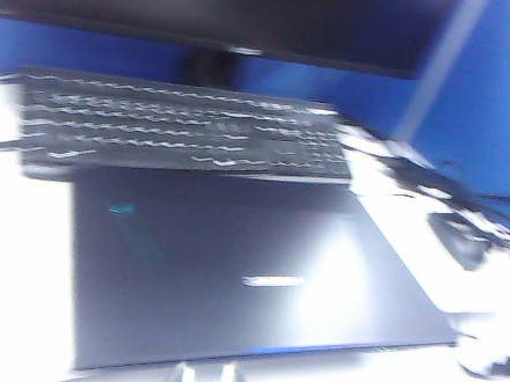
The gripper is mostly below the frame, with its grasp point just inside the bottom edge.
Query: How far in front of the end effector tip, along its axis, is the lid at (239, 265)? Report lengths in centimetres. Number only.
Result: 31
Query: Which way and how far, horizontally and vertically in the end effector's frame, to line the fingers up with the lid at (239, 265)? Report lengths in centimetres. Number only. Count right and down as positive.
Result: [-1, 24]
